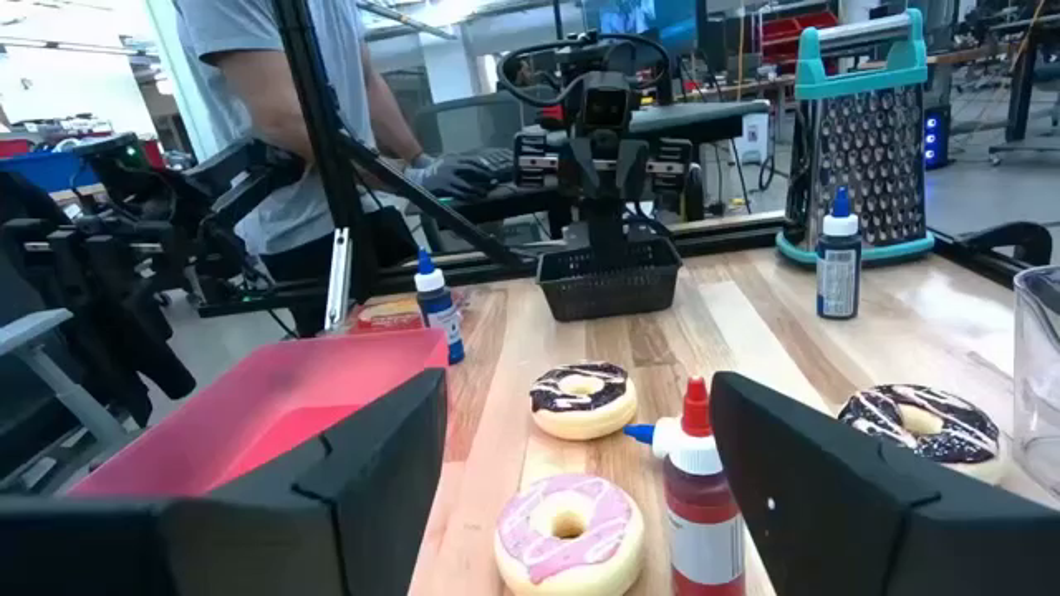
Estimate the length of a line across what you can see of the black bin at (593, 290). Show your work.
Actual span ≈ 14.2 cm
Edge pixels: (543, 289), (676, 272)
Span in the image = √((676 − 543)² + (289 − 272)²) = 134 px
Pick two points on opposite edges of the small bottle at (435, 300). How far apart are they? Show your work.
Actual span ≈ 11.3 cm
Edge pixels: (419, 258), (459, 362)
Span in the image = √((459 − 419)² + (362 − 258)²) = 111 px
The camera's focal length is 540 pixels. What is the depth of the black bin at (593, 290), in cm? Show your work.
Depth = focal length × actual span / span in the image = 540 × 14.2 / 134 = 57.2 cm
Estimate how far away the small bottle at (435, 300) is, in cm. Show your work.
Depth = focal length × actual span / span in the image = 540 × 11.3 / 111 = 55.0 cm
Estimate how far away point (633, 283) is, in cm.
57.9
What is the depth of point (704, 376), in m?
0.453
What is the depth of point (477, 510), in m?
0.348
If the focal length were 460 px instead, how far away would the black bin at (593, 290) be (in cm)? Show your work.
Depth = focal length × actual span / span in the image = 460 × 14.2 / 134 = 48.7 cm
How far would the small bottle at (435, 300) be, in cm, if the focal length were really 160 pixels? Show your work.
Depth = focal length × actual span / span in the image = 160 × 11.3 / 111 = 16.3 cm
